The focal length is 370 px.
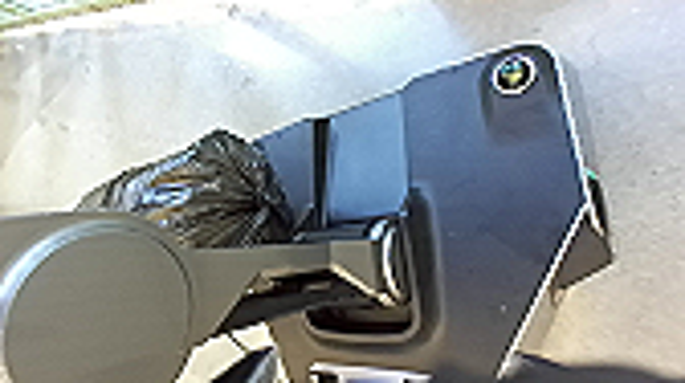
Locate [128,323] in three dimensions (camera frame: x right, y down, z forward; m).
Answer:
(-0.127, 0.079, 0.220)

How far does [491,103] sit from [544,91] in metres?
0.065

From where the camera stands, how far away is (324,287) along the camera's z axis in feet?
1.341

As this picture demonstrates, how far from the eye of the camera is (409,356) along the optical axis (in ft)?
1.752

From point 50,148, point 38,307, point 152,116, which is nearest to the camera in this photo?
point 38,307

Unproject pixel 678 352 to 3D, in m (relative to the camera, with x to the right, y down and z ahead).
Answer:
(0.556, 0.266, 0.606)

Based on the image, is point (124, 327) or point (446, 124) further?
point (446, 124)

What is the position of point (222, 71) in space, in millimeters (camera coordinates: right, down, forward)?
(-423, -428, 1304)

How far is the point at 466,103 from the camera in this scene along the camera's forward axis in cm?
52.8

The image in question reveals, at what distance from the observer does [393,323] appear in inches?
21.40

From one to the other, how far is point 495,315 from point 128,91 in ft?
5.886

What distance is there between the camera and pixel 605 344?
0.658m

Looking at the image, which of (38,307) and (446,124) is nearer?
(38,307)

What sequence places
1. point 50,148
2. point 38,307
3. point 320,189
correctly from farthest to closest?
1. point 50,148
2. point 320,189
3. point 38,307

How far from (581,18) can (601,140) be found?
0.241m

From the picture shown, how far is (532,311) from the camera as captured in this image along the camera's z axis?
454mm

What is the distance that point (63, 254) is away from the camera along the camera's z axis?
0.663 feet

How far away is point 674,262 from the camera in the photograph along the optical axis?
613 millimetres

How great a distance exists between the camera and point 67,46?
212.2cm

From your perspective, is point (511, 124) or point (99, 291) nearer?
point (99, 291)

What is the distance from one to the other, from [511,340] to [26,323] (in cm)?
47.8

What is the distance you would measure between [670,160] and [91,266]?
2.680 feet

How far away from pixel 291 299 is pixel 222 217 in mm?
164
